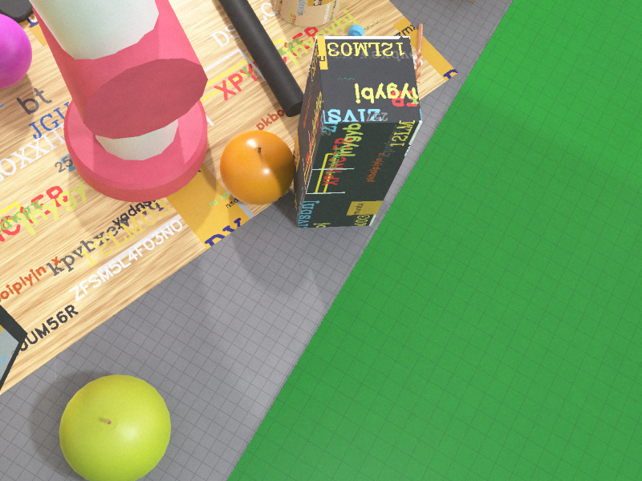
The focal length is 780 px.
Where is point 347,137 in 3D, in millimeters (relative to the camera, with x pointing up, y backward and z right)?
(72, -545, 18)

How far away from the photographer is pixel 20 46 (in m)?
0.677

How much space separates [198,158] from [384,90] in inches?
8.45

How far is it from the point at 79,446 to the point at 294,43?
0.433 metres

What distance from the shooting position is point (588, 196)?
171.1 centimetres

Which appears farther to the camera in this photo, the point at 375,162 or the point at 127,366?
the point at 127,366

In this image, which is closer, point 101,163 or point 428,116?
point 101,163

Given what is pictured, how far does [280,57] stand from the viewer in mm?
740

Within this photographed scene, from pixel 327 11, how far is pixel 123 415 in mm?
432

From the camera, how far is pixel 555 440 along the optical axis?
150.8 centimetres

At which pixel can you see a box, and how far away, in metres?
(353,128), 0.534 metres

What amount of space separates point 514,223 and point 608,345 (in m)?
0.316

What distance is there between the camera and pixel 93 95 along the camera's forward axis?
0.522 meters

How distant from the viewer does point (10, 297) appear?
0.649 meters

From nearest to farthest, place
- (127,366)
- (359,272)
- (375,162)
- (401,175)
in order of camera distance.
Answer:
1. (375,162)
2. (127,366)
3. (401,175)
4. (359,272)

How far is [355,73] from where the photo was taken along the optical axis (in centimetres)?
53.9

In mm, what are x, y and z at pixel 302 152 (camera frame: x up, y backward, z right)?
(73, -641, -15)

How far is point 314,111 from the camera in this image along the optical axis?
56.4 cm
